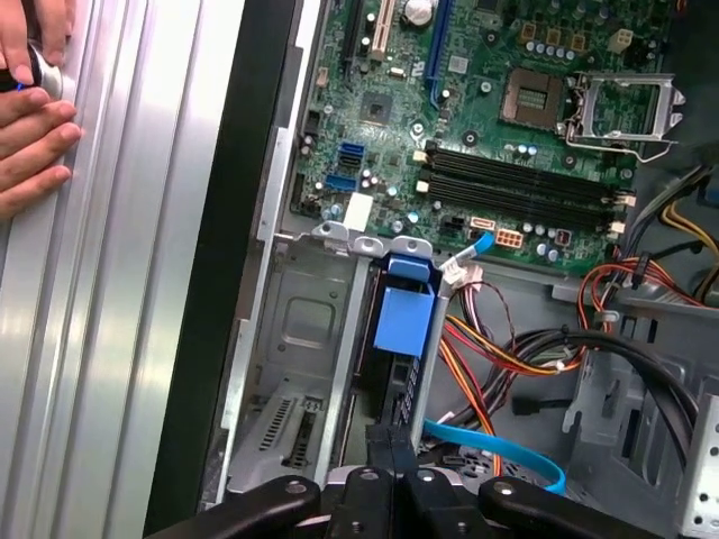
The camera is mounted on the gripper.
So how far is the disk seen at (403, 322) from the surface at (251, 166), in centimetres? About 8.7 centimeters.
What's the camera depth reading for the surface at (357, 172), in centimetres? About 32.3 centimeters.
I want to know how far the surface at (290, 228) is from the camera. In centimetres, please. About 33.3 centimeters.
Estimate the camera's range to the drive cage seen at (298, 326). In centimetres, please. About 34.2 centimeters.
